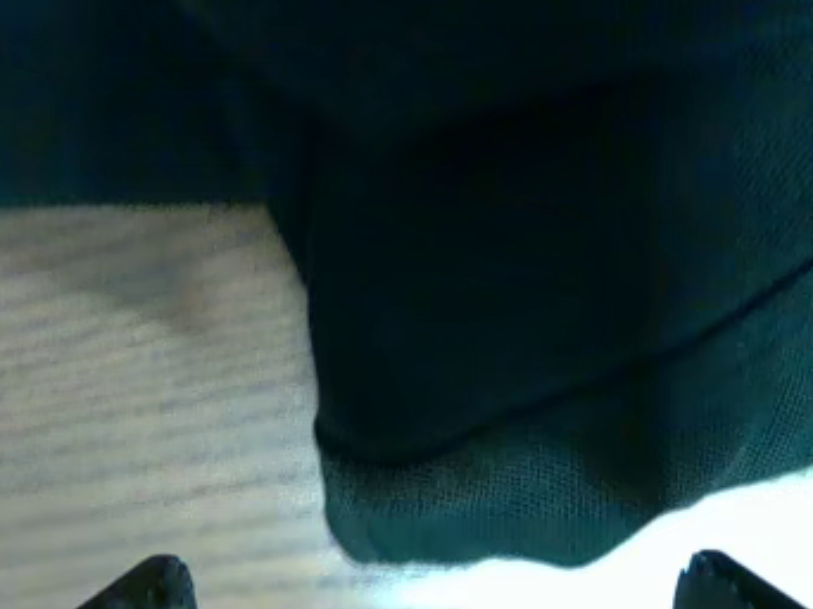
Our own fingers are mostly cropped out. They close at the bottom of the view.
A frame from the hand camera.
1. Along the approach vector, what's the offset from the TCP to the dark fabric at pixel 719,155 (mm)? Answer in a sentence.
Along the tool axis, the dark fabric at pixel 719,155 sits beyond the tool tip by 34 mm.
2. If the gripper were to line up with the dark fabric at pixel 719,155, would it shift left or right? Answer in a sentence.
To reach the dark fabric at pixel 719,155, the hand has to go right.
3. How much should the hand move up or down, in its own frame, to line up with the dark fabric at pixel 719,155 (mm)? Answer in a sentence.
For the arm to point straight at the dark fabric at pixel 719,155, its up/down shift in the end effector's frame is 46 mm up.
